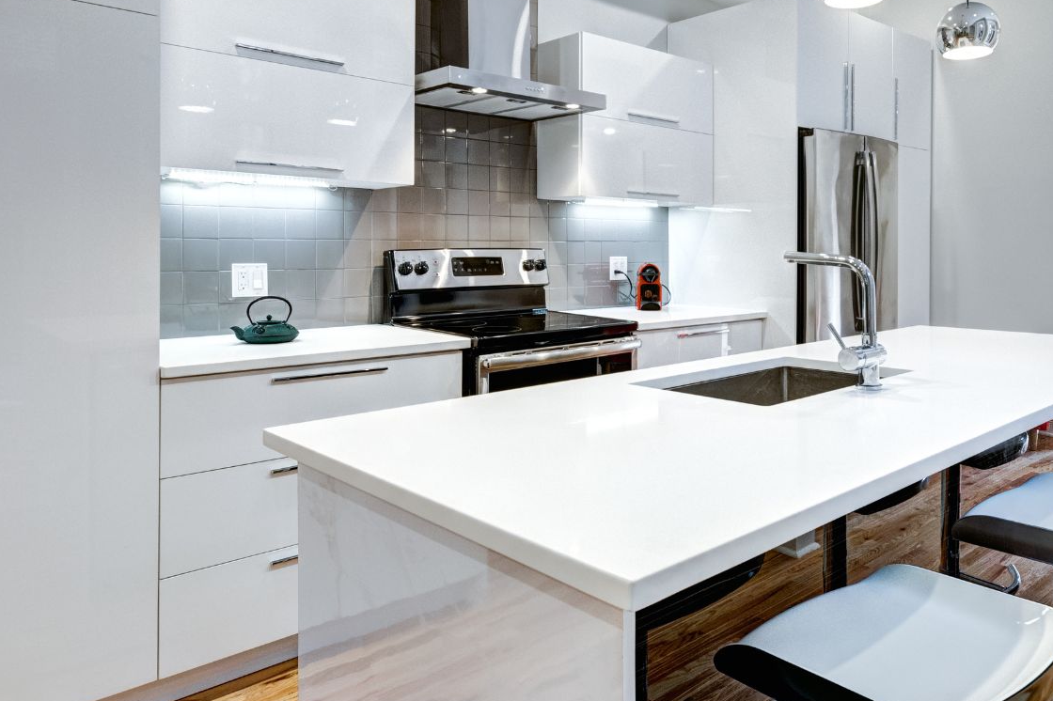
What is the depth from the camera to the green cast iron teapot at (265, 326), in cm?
262.6
